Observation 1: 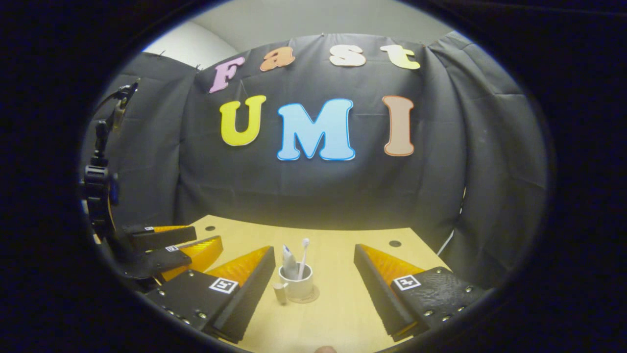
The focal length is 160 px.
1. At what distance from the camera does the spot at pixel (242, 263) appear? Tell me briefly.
Estimated at 10 centimeters.
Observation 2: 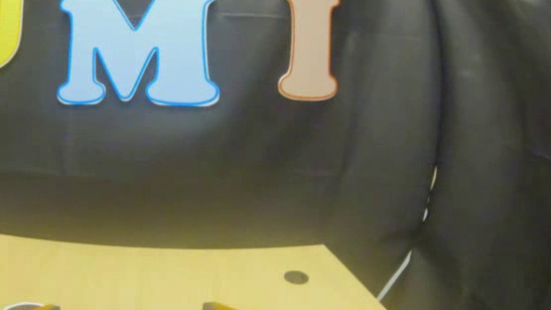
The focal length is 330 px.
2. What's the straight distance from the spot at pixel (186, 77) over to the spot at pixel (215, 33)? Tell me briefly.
Around 13 centimeters, point to point.
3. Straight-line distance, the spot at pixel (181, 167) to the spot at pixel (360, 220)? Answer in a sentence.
That's roughly 45 centimeters.
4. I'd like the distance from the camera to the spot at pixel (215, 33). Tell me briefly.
Looks like 61 centimeters.
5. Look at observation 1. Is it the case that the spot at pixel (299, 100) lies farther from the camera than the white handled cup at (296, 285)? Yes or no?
Yes.
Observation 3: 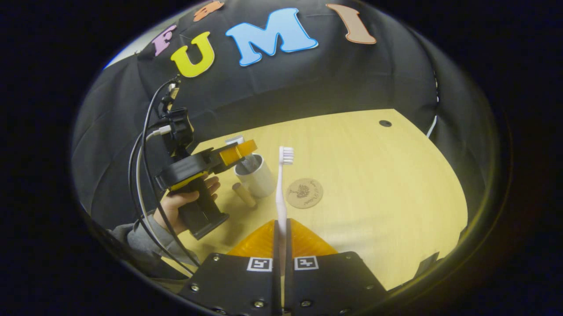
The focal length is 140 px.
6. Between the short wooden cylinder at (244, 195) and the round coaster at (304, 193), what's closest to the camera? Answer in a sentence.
That's the short wooden cylinder.
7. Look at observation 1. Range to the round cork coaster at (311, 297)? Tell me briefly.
Roughly 30 centimeters.
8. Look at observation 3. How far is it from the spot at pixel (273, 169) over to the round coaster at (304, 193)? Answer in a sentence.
I get 14 centimeters.
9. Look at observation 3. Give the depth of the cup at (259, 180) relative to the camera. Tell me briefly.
31 centimeters or so.
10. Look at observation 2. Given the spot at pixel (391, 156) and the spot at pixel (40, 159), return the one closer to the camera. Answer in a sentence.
The spot at pixel (40, 159) is in front.
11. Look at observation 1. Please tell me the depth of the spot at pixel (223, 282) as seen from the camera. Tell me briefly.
Approximately 6 centimeters.
